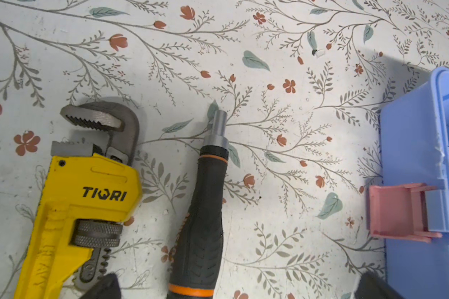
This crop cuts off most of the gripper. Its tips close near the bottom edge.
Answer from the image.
How far apart sideways are the gripper tips and the black-and-orange driver at (199,231), and in what direction? left 0.026 m
Determine if the yellow pipe wrench at (68,217) is positioned left of the end effector. Yes or no? yes
How far in front of the tool tip does the yellow pipe wrench at (68,217) sit along the tool axis, ignoring sideways offset? 0.062 m
remaining end effector advance to the black-and-orange driver at (199,231)? 0.067 m
